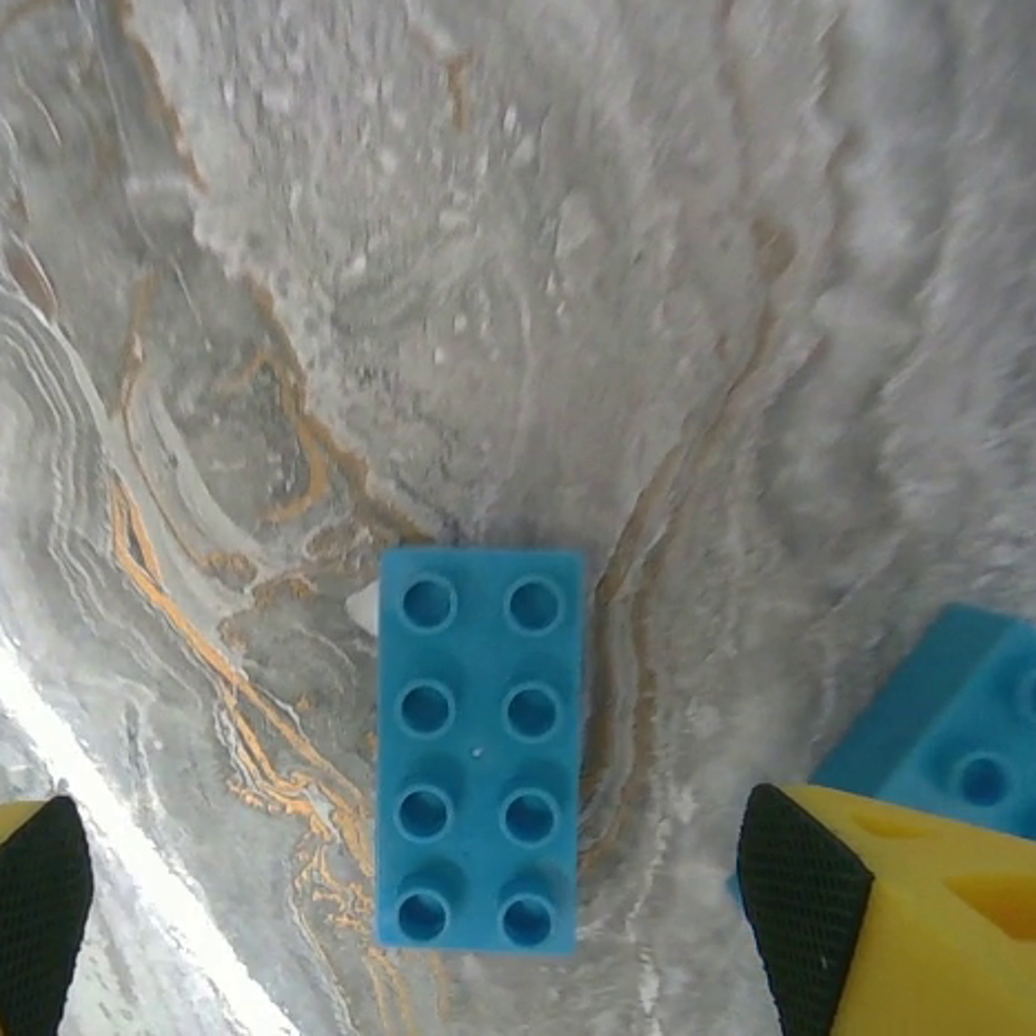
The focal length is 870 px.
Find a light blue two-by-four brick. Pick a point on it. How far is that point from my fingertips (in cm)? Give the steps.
Where the fingertips would meet: pixel (412, 832), depth ≈ 9.3 cm
Light blue two-by-four brick: pixel (482, 748), depth ≈ 13.5 cm
Forward = object depth − fingertip depth = 13.5 − 9.3 = 4.2 cm
Right of the fingertips ≈ 1.1 cm
Down from the fingertips ≈ 0.3 cm
Total distance = √(forward² + right² + down²) = √(4.2² + 1.1² + 0.3²) = 4.4 cm
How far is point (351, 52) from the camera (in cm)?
15.4
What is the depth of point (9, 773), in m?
0.16
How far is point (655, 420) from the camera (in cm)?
15.1
